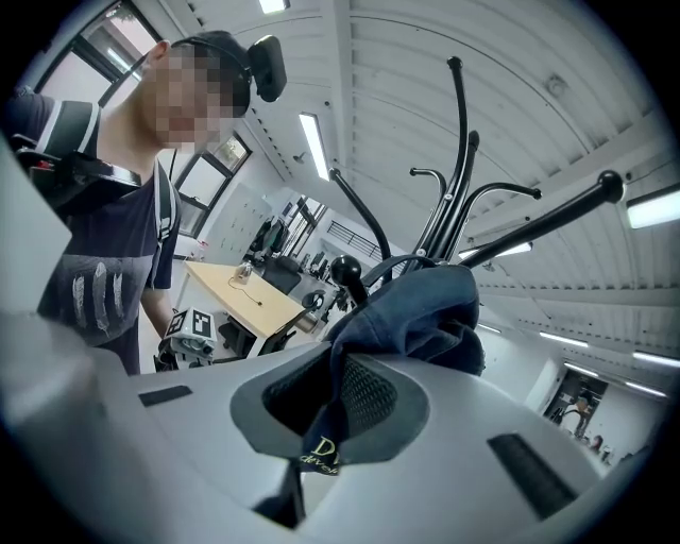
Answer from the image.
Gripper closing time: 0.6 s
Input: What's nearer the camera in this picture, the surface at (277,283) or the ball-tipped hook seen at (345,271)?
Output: The ball-tipped hook seen at (345,271).
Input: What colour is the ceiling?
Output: White
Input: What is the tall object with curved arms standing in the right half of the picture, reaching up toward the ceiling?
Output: A coat rack
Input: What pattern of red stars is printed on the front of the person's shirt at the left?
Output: The shirt has no red stars; it has pale, whitish streak-like marks on the front.
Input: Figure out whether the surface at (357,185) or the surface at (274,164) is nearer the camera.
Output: The surface at (357,185).
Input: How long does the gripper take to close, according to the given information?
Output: The gripper takes 0.6 s to close.
